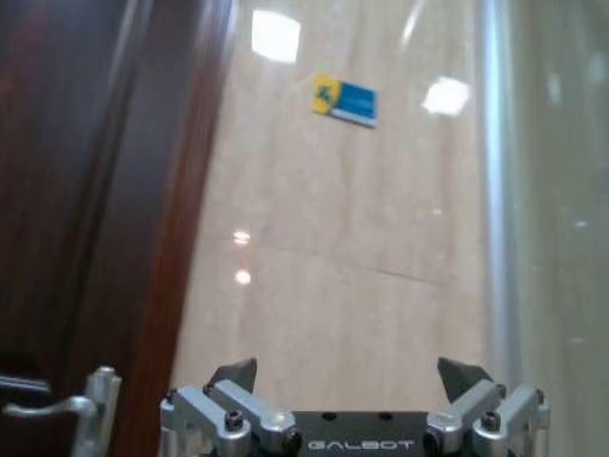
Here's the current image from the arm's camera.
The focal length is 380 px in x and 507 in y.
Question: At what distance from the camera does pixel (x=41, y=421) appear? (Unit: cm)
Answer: Roughly 57.8 cm.

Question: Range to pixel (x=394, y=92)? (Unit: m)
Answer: 0.736 m.

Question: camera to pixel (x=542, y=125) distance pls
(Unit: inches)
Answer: About 31.0 in from the camera.

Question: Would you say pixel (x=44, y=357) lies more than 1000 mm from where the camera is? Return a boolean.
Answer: False

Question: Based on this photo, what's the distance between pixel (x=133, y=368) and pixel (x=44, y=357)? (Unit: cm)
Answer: Around 17.7 cm, point to point.

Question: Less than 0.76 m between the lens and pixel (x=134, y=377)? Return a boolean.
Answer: True

